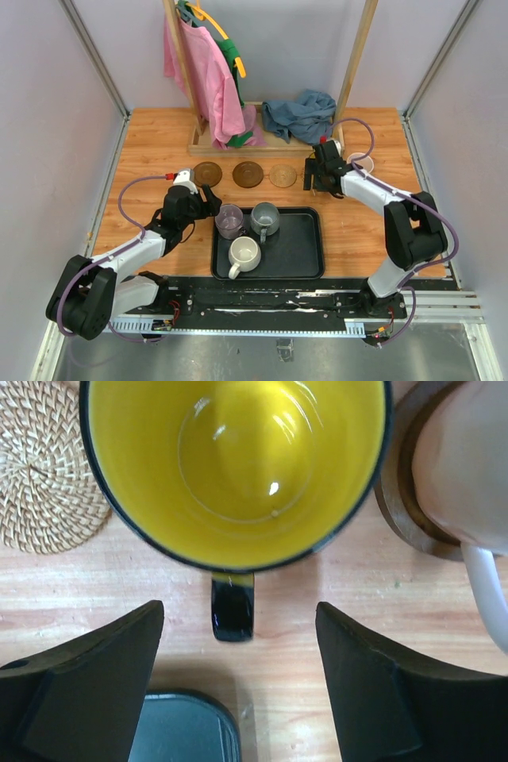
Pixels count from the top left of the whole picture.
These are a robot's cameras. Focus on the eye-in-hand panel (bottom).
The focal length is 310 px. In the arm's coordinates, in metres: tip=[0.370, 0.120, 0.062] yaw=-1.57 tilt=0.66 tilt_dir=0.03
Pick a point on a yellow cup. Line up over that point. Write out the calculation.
Yellow cup: at (239, 469)
Where the gripper would land: (238, 610)
Gap right in the picture ≈ -0.002 m
Gap up in the picture ≈ 0.069 m
Picture right, in the arm's axes = (cos(yaw), sin(yaw)) = (cos(-1.57), sin(-1.57)) = (0.001, -1.000)
Picture up, in the arm's axes = (-sin(yaw), cos(yaw)) = (1.000, 0.001)
Move = gap right × picture right + gap up × picture up = -0.002 × (0.001, -1.000) + 0.069 × (1.000, 0.001) = (0.069, 0.002) m
New position = tip + move = (0.370, 0.120) + (0.069, 0.002) = (0.439, 0.122) m
Distance to move = √(0.069² + 0.002²) = 0.069 m
Lined up to begin with (within 0.02 m)? 0.069 ≥ 0.02, so no
